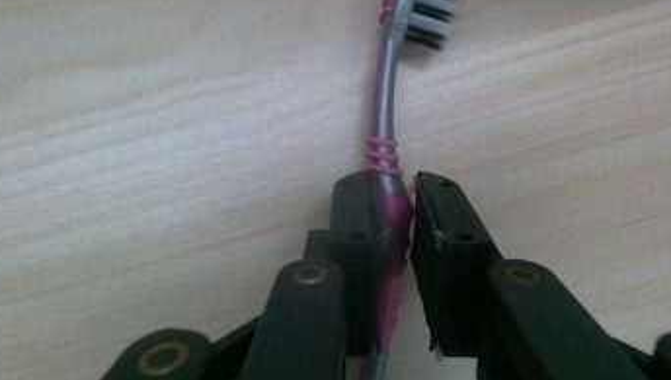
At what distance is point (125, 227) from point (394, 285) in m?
0.069

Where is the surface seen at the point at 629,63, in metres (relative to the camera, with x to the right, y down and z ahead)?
(0.090, -0.039, 0.125)

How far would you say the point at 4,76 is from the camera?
0.349 feet

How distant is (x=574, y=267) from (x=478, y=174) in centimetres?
4.1

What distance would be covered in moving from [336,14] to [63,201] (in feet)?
0.280

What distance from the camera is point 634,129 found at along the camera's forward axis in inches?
4.91

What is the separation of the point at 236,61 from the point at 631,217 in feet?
0.406

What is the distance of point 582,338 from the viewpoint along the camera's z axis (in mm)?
55

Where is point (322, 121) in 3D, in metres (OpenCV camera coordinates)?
(-0.003, -0.018, 0.115)

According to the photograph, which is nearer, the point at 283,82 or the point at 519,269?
the point at 519,269

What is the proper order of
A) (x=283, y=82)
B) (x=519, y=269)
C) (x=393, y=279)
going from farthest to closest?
(x=283, y=82), (x=393, y=279), (x=519, y=269)

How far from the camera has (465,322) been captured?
7.7 centimetres

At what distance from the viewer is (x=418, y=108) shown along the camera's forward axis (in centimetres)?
11.7

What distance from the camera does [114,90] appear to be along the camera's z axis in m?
0.109

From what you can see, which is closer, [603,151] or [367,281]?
[367,281]

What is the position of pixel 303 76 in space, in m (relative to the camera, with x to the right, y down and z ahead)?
(-0.009, -0.031, 0.114)

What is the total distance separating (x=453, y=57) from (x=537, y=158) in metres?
0.038

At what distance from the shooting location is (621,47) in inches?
4.90

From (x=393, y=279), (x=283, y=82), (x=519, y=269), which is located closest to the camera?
(x=519, y=269)

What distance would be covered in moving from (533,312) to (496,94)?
0.076m

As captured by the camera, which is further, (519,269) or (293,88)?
(293,88)

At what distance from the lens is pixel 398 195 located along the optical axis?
93 millimetres

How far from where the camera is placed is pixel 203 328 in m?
0.111
